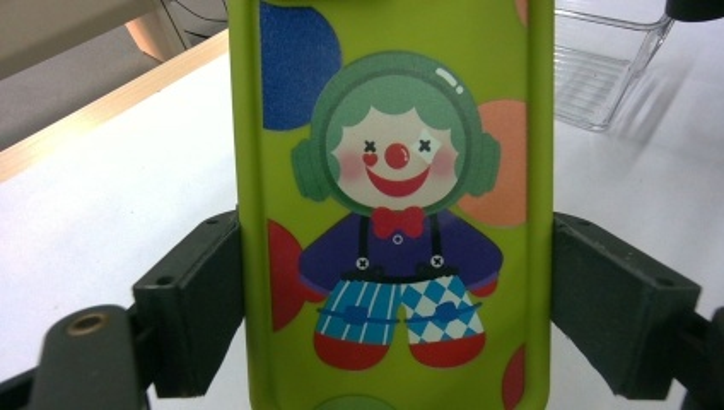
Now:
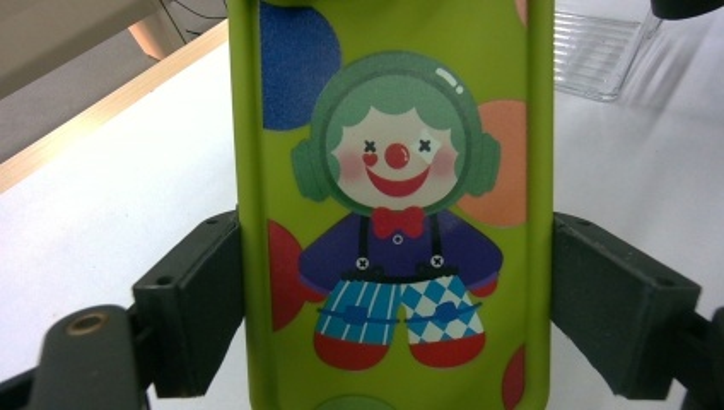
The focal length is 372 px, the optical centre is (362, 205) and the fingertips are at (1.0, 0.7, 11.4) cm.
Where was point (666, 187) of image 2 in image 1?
[649, 213]
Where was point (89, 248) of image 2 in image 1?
[92, 242]
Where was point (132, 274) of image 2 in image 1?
[135, 270]
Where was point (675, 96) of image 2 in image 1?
[658, 131]
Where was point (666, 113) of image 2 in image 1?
[650, 146]
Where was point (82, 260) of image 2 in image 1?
[85, 254]
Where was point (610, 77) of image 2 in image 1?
[600, 109]
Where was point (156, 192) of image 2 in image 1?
[158, 191]
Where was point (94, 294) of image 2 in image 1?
[98, 288]
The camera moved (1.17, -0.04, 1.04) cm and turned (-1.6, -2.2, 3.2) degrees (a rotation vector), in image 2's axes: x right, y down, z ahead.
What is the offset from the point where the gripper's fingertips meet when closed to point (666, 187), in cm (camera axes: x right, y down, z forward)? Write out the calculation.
Same point in image 1: (649, 213)
Lens distortion: small
With the camera's turn undone = (649, 213) rotated by (1.6, 2.2, -3.2) degrees = (672, 186)
Disparity in x = 672 - 666 = 6 px, too small to triangulate
Estimated depth: about 19.9 cm
Right of the camera: about 16.5 cm
Down from the camera: about -1.0 cm
From the fingertips = (right, down, depth) - fingertips = (16.5, -1.0, 19.9) - (1.0, 0.7, 11.4) = (15.5, -1.7, 8.5) cm
Would the fingertips close on that exact spot? no
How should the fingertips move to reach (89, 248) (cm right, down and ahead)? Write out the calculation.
Same point in image 1: (92, 242)
Lens distortion: small
With the camera's turn undone = (92, 242) rotated by (1.6, 2.2, -3.2) degrees = (116, 245)
Disparity in x = 116 - 89 = 27 px
Pixels from centre = 116 - 362 = -246 px
Depth = (focal length * move right - pixels from centre * move ahead) / disparity = (372 * 1.17 - (-246) * 1.04) / 27 = (435.24 - (-255.84)) / 27 = 691.08 / 27 = 25.6 cm
Right of the camera: about -19.0 cm
Down from the camera: about 3.0 cm
From the fingertips = (right, down, depth) - fingertips = (-19.0, 3.0, 25.6) - (1.0, 0.7, 11.4) = (-20.0, 2.3, 14.2) cm
Would the fingertips close on that exact spot? no
